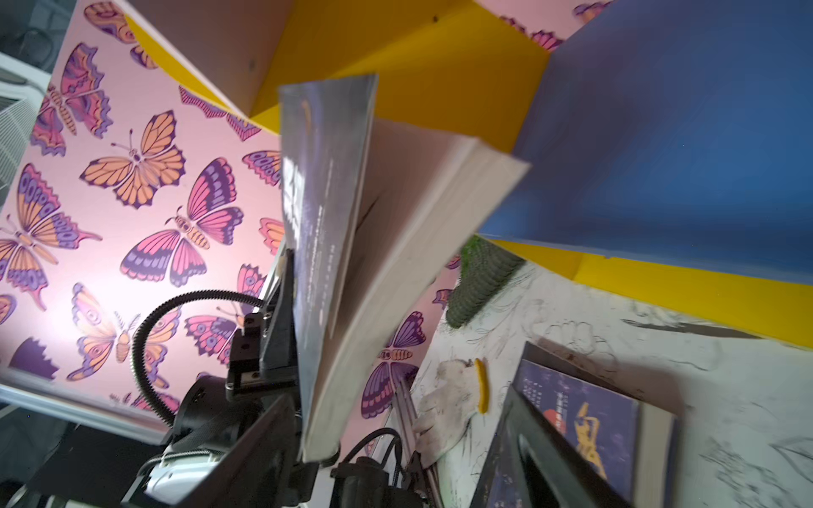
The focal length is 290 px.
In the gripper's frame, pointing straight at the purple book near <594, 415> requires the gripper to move down.
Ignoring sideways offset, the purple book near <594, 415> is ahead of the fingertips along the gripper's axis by 8.2 cm.
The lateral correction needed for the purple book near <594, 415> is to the right.
